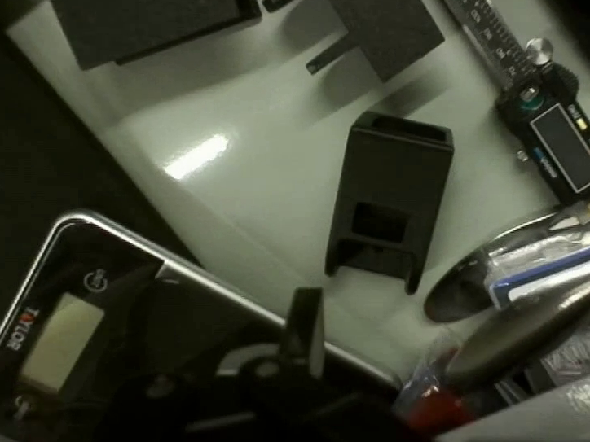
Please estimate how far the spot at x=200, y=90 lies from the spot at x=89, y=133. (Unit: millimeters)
60 millimetres or so.
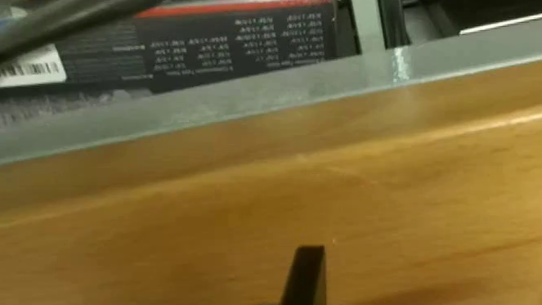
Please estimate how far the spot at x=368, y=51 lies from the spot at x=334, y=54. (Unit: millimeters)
25 millimetres or so.
